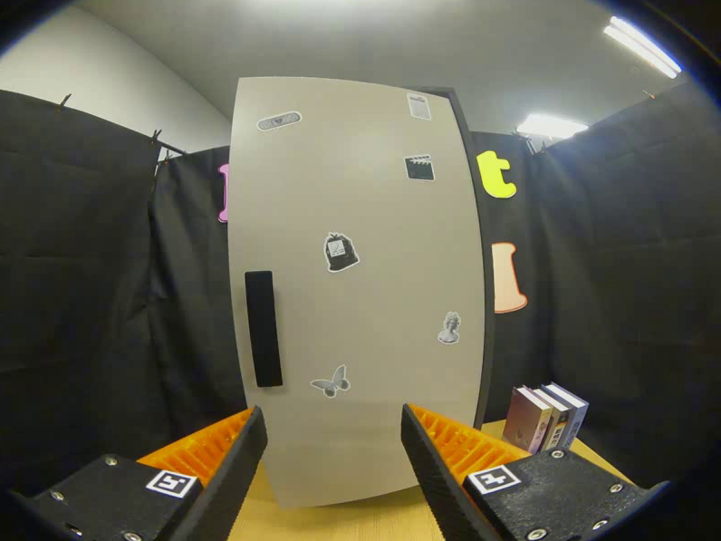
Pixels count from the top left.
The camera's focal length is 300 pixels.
- the spot at pixel (x=495, y=279) z-depth: 1.049 m
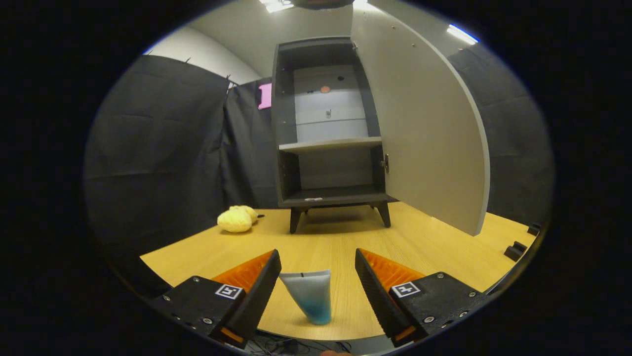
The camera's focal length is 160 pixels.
- the spot at pixel (x=390, y=183) z-depth: 0.419 m
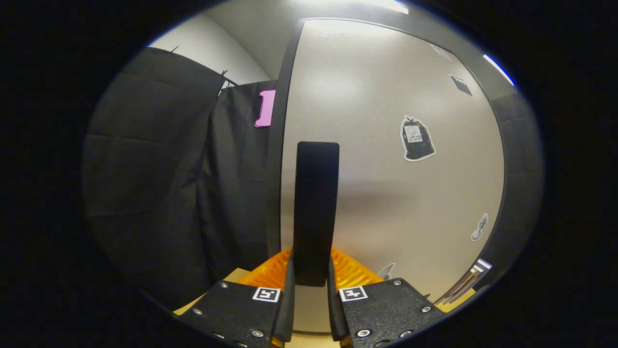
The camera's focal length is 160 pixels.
- the cabinet door at pixel (x=396, y=193) z-depth: 0.143 m
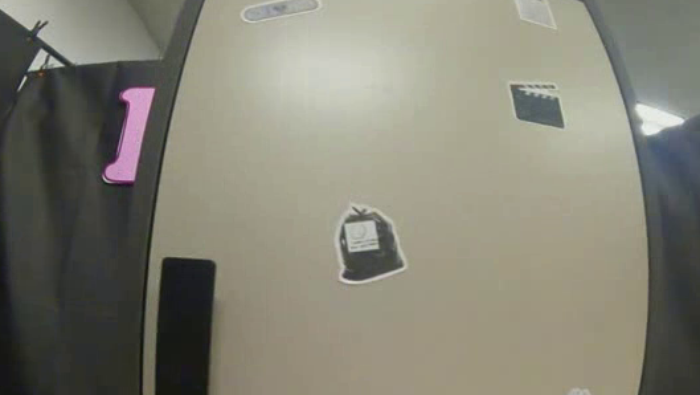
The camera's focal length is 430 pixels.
- the spot at pixel (x=356, y=346) z-depth: 0.238 m
